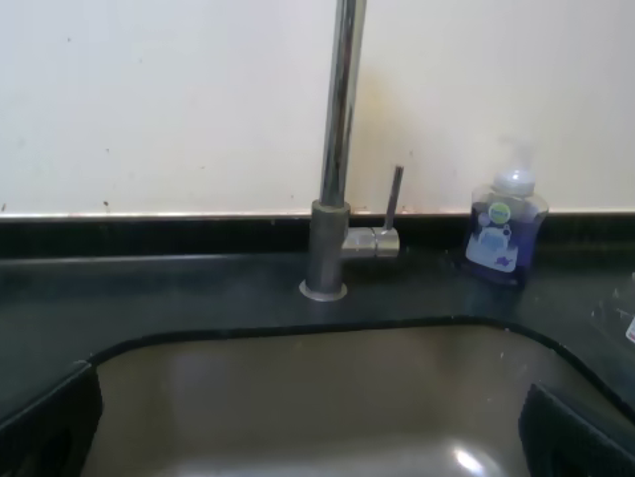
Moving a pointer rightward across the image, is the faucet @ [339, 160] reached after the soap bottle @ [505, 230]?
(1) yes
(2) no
2
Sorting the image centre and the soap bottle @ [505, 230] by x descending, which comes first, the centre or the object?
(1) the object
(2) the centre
1
